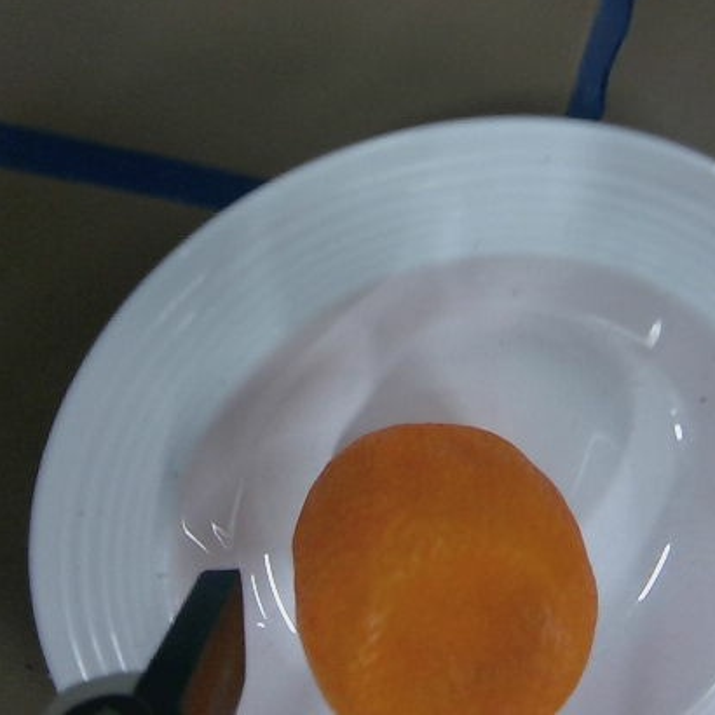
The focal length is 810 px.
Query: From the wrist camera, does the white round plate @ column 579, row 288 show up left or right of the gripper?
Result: I'd say right.
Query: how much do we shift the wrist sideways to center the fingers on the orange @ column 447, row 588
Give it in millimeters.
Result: Something like 7 mm left.
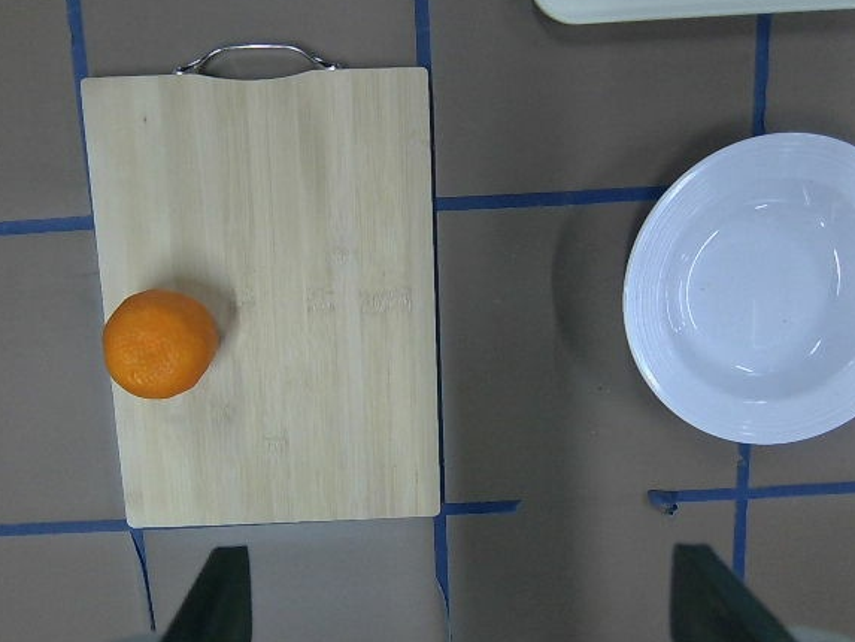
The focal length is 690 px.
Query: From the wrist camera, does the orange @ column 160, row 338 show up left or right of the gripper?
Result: I'd say left.
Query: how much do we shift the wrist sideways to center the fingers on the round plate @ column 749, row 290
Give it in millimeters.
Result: Something like 247 mm right.
